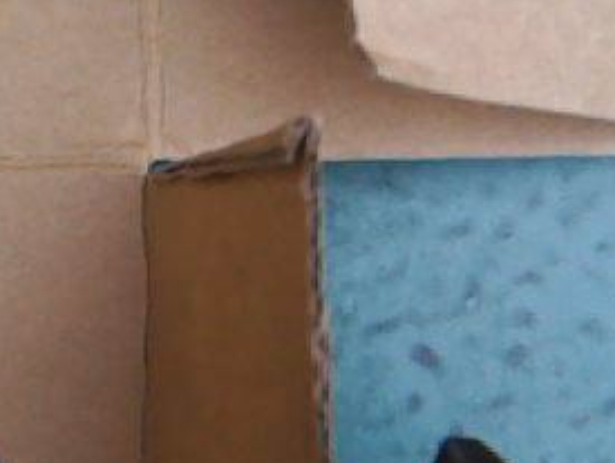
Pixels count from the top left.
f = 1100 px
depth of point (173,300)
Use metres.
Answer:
0.18 metres.
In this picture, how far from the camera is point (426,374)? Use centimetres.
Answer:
20 centimetres.
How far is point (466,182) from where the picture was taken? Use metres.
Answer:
0.21 metres.
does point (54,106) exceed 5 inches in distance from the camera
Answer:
Yes.
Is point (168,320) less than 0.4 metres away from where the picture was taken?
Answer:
Yes.
